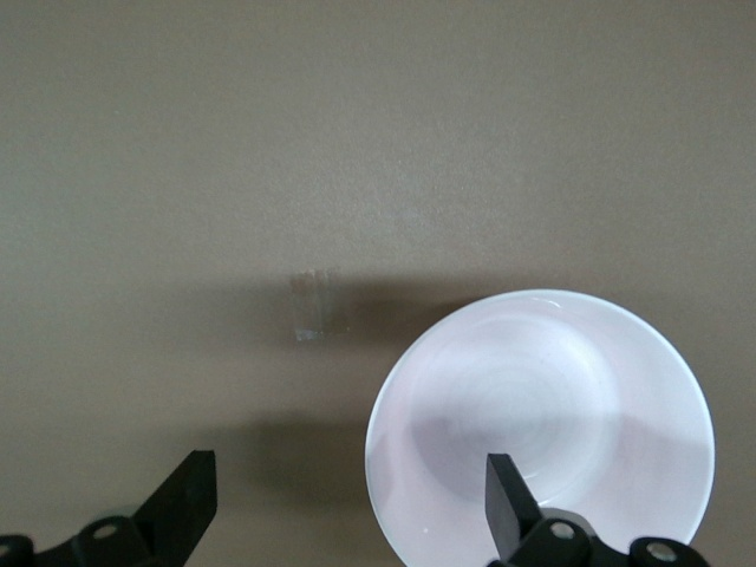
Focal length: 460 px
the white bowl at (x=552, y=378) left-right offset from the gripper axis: right 3.3 in
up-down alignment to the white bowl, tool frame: up 0.8 in
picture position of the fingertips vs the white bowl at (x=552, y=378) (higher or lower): lower
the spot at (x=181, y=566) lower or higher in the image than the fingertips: lower
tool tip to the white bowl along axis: 1.4 in
